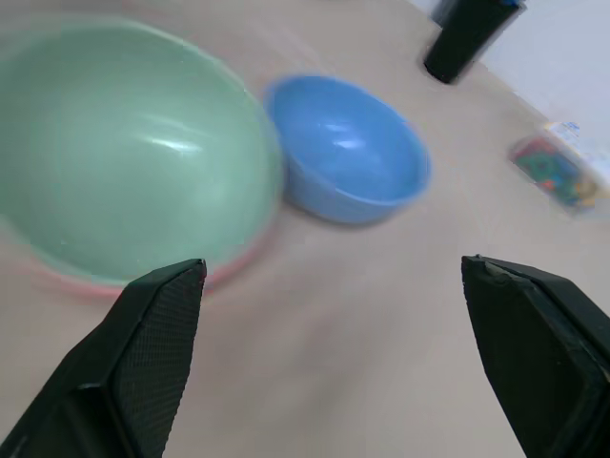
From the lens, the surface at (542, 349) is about 66 millimeters away.
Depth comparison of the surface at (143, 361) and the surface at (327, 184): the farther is the surface at (327, 184).
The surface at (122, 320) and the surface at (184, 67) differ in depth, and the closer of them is the surface at (122, 320).
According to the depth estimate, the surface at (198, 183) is 237 millimeters from the camera.
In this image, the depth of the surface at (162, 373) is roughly 73 millimeters.
